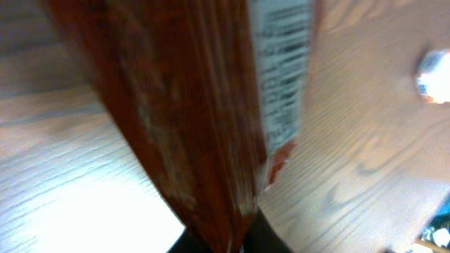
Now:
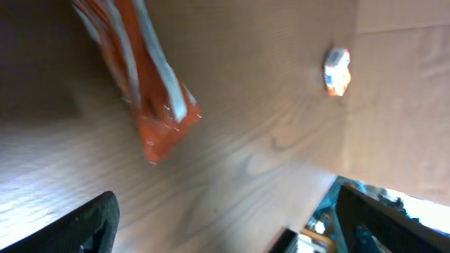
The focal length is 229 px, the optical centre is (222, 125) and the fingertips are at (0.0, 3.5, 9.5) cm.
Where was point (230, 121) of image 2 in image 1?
[313, 160]
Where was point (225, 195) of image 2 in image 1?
[315, 224]
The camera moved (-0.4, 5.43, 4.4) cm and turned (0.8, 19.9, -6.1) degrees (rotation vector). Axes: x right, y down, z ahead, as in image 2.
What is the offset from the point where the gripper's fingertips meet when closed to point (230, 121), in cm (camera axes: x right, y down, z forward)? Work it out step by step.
Same point in image 1: (313, 160)
Lens distortion: small
Corrected for the turn = (313, 160) rotated by (-0.8, -19.9, 6.1) degrees = (225, 166)
Disparity in y = 166 − 121 = 45 px
Pixels from centre = 166 − 125 = 41 px
Depth = (focal length × move down − pixels from centre × move ahead) / disparity = (229 × 5.43 − 41 × 4.4) / 45 = (1243.47 − 180.4) / 45 = 1063.07 / 45 = 23.6 cm
Right of the camera = (x − centre x) × depth / focal length = (230 − 222) × 23.6 / 229 = 0.8 cm
Down from the camera = (y − centre y) × depth / focal length = (121 − 125) × 23.6 / 229 = -0.4 cm
Offset = (right, down, depth) − fingertips = (0.8, -0.4, 23.6) − (0.0, 3.5, 9.5) = (0.8, -3.9, 14.1) cm
Between the fingers? no
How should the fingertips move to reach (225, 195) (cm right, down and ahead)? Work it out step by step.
Same point in image 1: (315, 224)
Lens distortion: small
Corrected for the turn = (315, 224) rotated by (-0.8, -19.9, 6.1) degrees = (221, 226)
Disparity in y = 226 − 195 = 31 px
Pixels from centre = 226 − 125 = 101 px
Depth = (focal length × move down − pixels from centre × move ahead) / disparity = (229 × 5.43 − 101 × 4.4) / 31 = (1243.47 − 444.4) / 31 = 799.07 / 31 = 25.8 cm
Right of the camera = (x − centre x) × depth / focal length = (225 − 222) × 25.8 / 229 = 0.3 cm
Down from the camera = (y − centre y) × depth / focal length = (195 − 125) × 25.8 / 229 = 7.9 cm
Offset = (right, down, depth) − fingertips = (0.3, 7.9, 25.8) − (0.0, 3.5, 9.5) = (0.3, 4.4, 16.3) cm
Between the fingers? no
